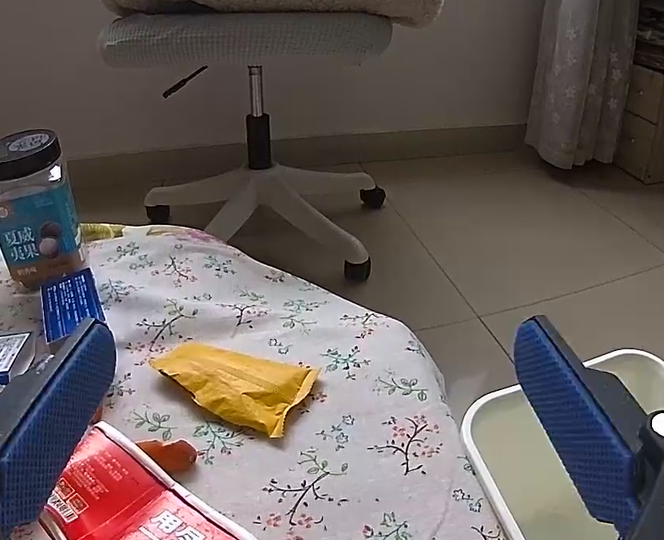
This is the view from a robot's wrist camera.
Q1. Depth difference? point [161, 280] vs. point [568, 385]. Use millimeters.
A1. 418 mm

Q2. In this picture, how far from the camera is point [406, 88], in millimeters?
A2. 1395 mm

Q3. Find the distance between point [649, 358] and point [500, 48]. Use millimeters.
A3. 1287 mm

